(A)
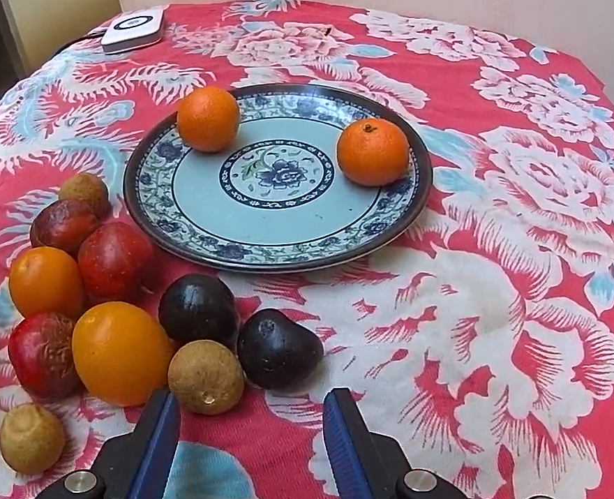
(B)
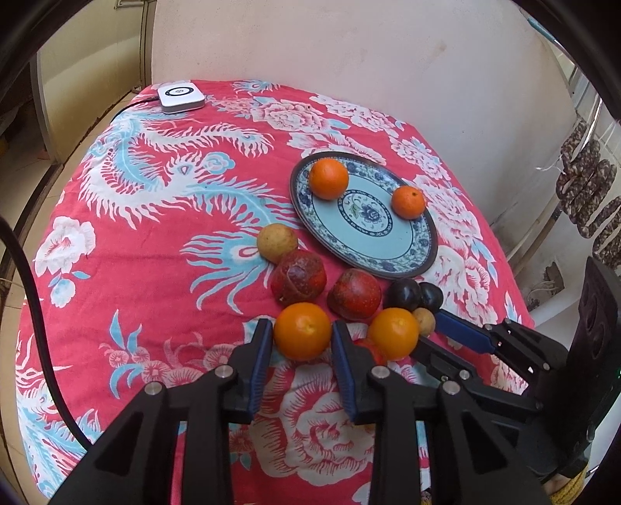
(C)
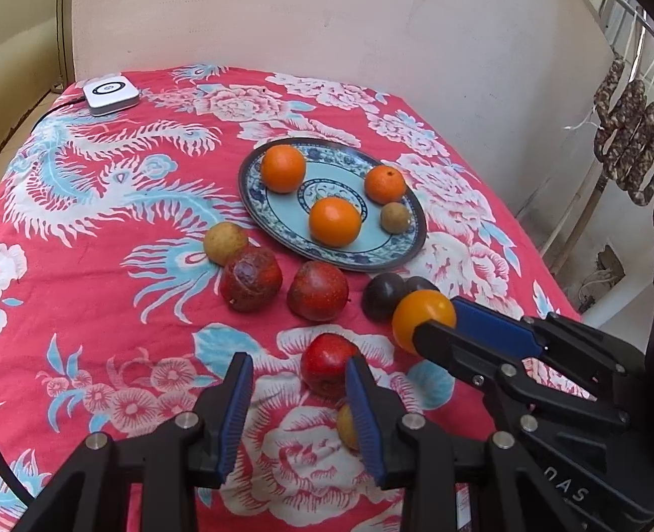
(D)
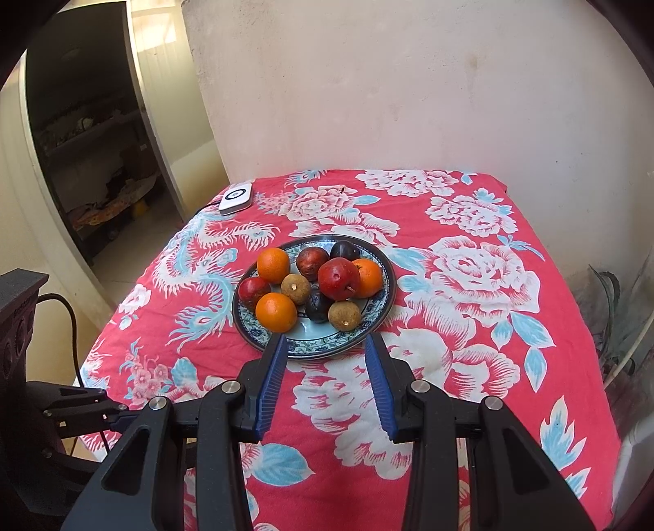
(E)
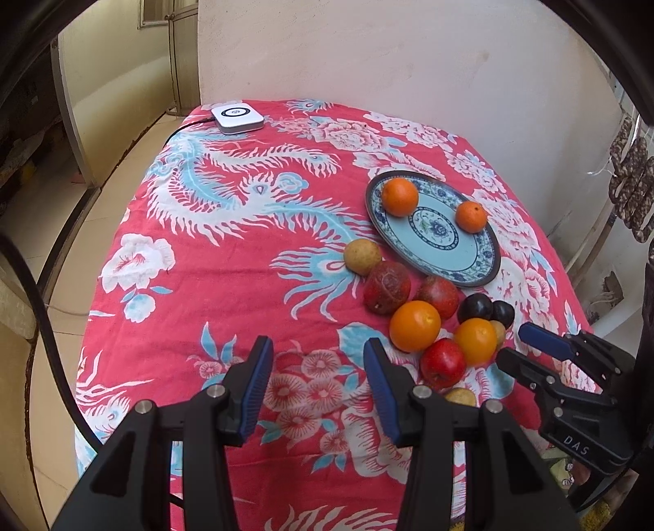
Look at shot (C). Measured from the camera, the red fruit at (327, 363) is 5.2 inches away.
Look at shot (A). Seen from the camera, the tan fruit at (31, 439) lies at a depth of 4.1 inches.
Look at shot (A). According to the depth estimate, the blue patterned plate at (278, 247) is 7.0 inches from the camera.
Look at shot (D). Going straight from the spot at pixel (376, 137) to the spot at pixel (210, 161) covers 61.2 inches.
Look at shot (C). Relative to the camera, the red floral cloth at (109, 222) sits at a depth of 6.5 inches.
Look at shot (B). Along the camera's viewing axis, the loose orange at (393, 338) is 4.9 inches out.
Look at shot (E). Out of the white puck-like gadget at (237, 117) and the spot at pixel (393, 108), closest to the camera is the white puck-like gadget at (237, 117).
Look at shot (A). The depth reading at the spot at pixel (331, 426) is 4.2 inches.
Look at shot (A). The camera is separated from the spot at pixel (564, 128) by 10.7 inches.
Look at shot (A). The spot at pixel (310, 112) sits 9.8 inches from the camera.
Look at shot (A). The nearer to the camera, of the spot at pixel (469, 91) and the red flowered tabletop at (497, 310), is the red flowered tabletop at (497, 310).
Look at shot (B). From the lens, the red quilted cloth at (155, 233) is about 5.7 inches away.
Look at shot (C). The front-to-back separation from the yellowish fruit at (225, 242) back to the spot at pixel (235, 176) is 2.7 inches.
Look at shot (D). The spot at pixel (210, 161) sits 59.9 inches from the camera.
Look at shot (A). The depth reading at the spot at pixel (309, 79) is 11.7 inches.
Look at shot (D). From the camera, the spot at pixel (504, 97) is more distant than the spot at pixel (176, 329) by 1.8 inches.
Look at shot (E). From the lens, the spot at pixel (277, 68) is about 12.0 inches away.
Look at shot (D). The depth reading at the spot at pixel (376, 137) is 15.8 inches.
